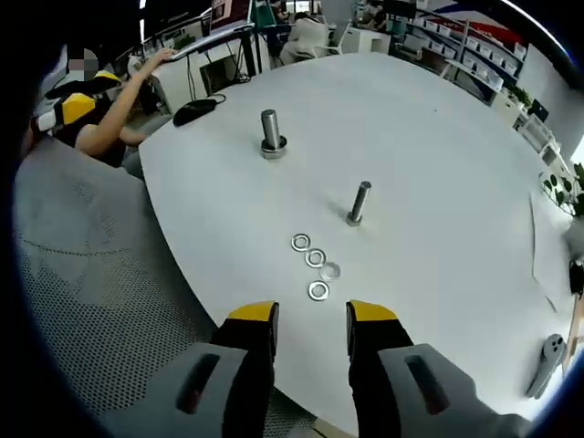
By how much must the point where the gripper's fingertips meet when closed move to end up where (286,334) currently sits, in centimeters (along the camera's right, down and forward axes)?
(-2.5, 4.9, 2.1)

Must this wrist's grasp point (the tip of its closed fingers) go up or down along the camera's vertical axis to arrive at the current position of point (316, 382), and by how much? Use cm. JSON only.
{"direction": "down", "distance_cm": 9.2}

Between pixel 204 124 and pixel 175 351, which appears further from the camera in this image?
pixel 204 124

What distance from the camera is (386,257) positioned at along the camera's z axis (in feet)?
0.586

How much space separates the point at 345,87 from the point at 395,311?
46.7cm

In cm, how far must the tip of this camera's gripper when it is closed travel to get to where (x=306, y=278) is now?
4.7

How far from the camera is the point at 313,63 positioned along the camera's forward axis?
1.667ft

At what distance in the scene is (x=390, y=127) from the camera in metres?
0.288

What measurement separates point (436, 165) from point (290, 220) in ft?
0.790

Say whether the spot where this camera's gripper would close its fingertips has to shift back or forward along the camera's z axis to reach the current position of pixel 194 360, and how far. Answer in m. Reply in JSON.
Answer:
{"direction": "back", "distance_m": 0.081}

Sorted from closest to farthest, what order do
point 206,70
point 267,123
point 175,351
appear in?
point 175,351
point 267,123
point 206,70

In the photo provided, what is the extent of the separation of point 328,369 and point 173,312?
173mm

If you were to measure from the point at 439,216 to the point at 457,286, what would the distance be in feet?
0.297

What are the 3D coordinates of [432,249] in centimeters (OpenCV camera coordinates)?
(14.5, 3.6, 17.8)

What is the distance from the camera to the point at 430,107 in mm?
345

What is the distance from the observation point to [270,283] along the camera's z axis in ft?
0.570

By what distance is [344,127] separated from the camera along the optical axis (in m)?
0.287

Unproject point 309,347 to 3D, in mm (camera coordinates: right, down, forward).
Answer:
(7, 114, 142)

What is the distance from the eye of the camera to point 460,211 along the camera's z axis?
0.652 feet

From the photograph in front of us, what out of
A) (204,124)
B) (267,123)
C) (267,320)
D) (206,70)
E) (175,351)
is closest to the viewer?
(267,320)

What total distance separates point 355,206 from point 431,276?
113 mm

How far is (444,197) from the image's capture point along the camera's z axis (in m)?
0.210

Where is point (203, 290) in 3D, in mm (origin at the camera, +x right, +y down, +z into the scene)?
(-102, 76, 171)

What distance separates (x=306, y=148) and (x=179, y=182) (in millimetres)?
200

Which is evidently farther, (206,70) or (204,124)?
(206,70)

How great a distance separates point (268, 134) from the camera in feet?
0.743

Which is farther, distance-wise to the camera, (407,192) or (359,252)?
(407,192)
